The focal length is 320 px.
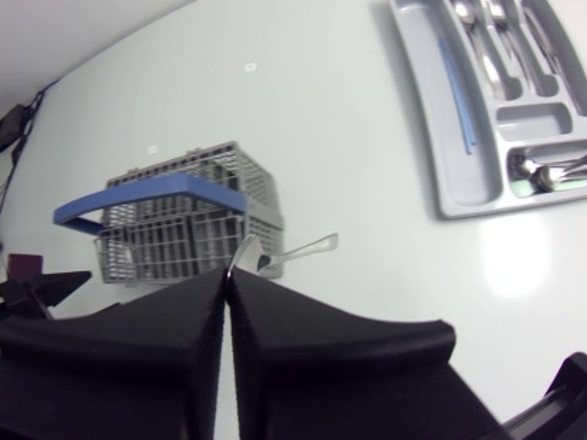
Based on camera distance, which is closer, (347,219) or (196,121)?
(347,219)

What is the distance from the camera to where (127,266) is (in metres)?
0.369

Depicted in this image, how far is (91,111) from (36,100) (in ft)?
1.298

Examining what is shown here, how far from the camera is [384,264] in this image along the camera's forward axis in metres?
0.384

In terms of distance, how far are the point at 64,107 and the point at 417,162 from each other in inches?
35.05

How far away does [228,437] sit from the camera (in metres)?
0.397

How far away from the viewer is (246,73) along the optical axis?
501 mm

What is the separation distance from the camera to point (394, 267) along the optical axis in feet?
1.243

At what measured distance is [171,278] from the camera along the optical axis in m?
0.349

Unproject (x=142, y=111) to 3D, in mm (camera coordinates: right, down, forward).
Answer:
(-298, -218, 571)

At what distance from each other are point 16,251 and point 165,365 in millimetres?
1001

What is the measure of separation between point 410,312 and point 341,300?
0.286ft

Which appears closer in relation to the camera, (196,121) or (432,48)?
(432,48)

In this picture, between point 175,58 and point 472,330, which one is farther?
point 175,58

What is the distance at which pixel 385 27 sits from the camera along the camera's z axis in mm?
431

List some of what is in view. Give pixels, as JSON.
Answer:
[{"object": "thin utensil", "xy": [304, 247]}]

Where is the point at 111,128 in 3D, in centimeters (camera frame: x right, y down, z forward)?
(-38.9, -19.6, 59.8)

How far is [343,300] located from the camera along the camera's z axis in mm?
391
